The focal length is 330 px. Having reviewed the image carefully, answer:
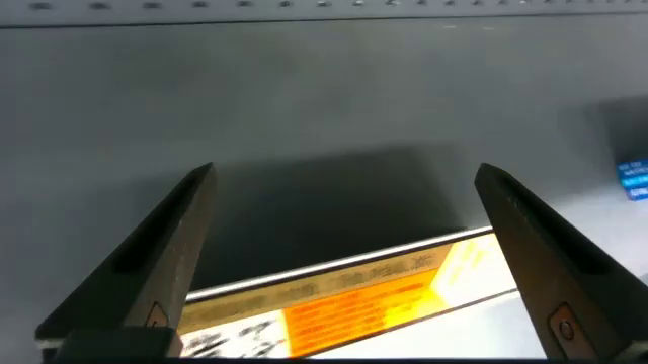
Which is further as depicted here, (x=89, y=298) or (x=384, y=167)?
(x=384, y=167)

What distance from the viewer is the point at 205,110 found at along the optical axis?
0.658ft

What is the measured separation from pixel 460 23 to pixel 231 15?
0.19 metres

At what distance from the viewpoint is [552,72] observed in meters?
0.29

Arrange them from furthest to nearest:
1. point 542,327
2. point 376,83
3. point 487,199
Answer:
point 376,83 > point 487,199 > point 542,327

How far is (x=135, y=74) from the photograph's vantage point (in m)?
0.20

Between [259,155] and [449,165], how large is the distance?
13.1cm

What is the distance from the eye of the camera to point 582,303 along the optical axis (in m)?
0.07

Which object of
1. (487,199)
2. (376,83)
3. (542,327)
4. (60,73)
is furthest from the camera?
(376,83)

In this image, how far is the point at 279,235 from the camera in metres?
0.19

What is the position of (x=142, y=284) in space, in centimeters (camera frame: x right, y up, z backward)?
(-4.1, -2.2, -7.4)

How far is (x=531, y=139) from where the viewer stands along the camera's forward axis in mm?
263

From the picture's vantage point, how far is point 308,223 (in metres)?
0.20

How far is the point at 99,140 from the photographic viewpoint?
0.18 m

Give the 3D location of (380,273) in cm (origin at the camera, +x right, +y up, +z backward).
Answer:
(2.5, -4.0, -15.2)

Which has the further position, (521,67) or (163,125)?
(521,67)

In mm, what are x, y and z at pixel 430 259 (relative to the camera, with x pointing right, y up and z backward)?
(51, -35, -160)

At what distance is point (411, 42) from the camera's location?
257 mm

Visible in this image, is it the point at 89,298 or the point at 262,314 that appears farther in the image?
the point at 262,314

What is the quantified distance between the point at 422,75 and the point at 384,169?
87 millimetres

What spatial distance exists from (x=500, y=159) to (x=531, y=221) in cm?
17.2

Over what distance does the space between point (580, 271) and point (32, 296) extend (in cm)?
21.3
